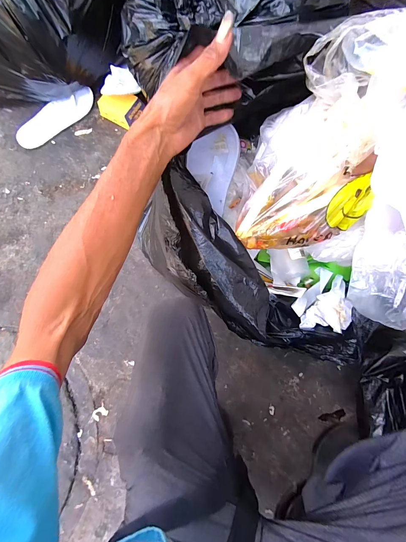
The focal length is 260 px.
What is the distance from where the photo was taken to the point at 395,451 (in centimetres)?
35.4

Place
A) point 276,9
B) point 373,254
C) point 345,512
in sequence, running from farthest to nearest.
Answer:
1. point 276,9
2. point 345,512
3. point 373,254

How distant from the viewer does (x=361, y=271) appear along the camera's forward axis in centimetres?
25.4

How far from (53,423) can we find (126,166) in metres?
0.246

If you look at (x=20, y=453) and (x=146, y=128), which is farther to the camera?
(x=146, y=128)

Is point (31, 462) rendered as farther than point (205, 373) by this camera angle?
No

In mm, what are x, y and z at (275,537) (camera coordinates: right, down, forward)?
(90, 328, 345)

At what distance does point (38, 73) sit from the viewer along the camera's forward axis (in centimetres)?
62.4

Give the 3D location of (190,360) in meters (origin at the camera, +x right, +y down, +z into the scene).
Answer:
(-0.019, 0.137, 0.419)

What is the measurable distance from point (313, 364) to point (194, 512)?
16.95 inches

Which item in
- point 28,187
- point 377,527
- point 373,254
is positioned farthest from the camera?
point 28,187

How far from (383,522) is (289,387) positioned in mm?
370

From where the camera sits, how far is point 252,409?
67.7 centimetres

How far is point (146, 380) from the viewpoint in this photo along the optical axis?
40.6cm

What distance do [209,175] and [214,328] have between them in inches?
15.08

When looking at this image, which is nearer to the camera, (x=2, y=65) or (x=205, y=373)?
(x=205, y=373)

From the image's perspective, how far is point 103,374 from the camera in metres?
0.707

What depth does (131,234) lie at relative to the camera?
1.023 feet

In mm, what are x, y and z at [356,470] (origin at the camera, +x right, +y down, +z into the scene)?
(264, 340, 468)

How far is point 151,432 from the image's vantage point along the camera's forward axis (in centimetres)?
37.7

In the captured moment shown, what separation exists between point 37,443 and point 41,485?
0.026 metres

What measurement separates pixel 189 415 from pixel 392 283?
0.315 meters

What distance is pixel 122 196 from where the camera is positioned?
0.937 ft
